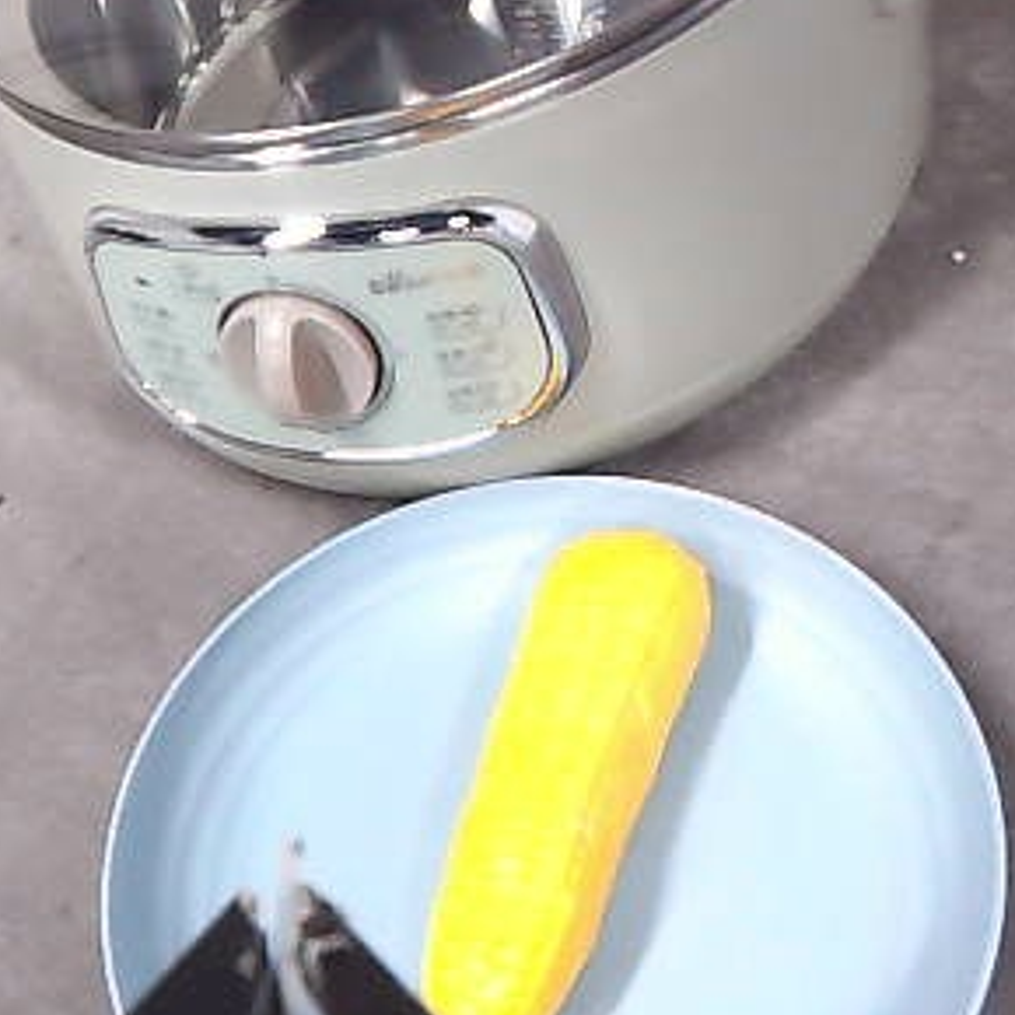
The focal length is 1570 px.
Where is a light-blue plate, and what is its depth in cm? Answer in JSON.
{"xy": [866, 845], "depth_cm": 34.6}
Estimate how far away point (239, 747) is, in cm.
40.6
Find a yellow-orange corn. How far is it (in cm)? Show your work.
Pixel: (568, 782)
Edges: (478, 767), (633, 821)
Apparent span = √((633 - 478)² + (821 - 767)²) = 164 px
True span ≈ 3.6 cm
Distance = focal length · true span / apparent span = 1570 · 3.6 / 164 = 34.5 cm
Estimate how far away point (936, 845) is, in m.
0.337
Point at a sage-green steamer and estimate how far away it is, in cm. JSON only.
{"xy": [708, 180], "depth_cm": 34.8}
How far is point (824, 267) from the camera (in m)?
0.388
